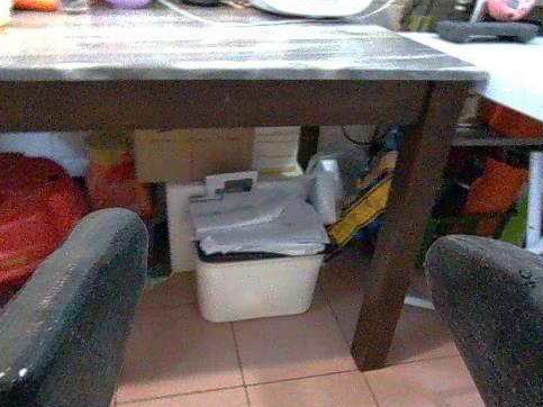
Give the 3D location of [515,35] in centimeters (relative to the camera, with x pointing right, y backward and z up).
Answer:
(48.7, -92.1, 33.6)

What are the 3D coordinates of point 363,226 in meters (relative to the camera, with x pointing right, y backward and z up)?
(0.236, -1.176, -0.060)

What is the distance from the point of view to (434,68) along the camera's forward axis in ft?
2.157

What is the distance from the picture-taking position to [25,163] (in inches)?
34.15

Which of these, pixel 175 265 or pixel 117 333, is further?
pixel 175 265

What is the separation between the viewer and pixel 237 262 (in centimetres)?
102.6

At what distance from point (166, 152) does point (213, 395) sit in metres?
0.568

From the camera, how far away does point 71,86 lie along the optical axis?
0.544 meters

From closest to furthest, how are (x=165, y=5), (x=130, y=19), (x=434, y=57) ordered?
(x=434, y=57)
(x=130, y=19)
(x=165, y=5)

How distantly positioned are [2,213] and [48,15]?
373 millimetres

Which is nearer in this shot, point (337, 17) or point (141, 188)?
point (337, 17)

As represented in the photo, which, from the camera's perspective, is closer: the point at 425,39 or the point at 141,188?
the point at 425,39

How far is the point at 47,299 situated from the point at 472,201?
1.284 m

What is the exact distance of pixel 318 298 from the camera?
4.089ft

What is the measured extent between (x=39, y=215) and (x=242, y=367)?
21.83 inches

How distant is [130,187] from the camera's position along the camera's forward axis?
116.1cm

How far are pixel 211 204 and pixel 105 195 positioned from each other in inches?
11.01

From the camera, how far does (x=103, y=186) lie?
114.7cm

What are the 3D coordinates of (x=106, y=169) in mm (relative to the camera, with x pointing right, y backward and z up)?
(-418, -1151, 87)

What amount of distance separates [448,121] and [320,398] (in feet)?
2.068

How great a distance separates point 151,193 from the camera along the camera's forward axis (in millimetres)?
1203

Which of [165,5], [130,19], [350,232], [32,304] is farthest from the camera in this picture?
[350,232]

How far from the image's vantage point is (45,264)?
7.3 cm
